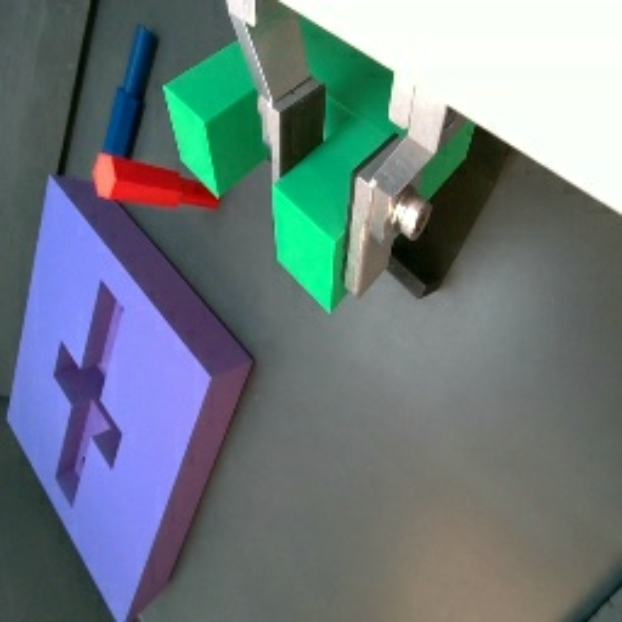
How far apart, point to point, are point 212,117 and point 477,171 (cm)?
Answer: About 15 centimeters apart.
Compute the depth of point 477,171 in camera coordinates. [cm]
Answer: 22 centimeters or so.
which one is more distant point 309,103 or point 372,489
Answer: That's point 372,489.
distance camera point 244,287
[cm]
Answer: Approximately 32 centimeters.
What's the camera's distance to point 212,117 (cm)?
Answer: The depth is 16 centimeters.
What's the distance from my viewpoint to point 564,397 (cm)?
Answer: About 21 centimeters.
